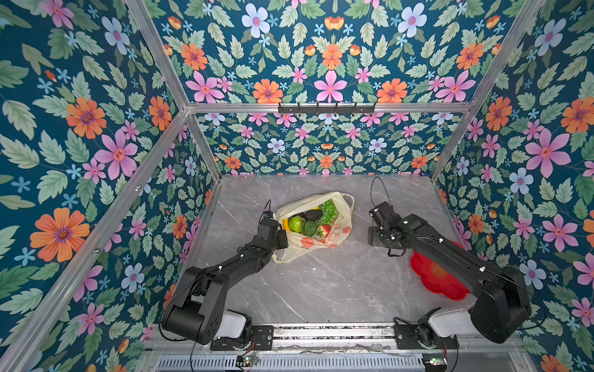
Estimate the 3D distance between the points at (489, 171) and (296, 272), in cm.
85.6
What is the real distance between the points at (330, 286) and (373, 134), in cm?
70.8
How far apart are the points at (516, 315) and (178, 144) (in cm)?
116.3
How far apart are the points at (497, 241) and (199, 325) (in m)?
1.007
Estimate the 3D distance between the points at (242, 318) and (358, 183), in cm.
82.8
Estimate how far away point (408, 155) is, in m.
1.170
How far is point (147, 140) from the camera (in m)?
0.767
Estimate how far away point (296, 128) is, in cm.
104.9
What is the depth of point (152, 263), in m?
0.805
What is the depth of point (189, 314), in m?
0.437
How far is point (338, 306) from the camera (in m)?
0.824
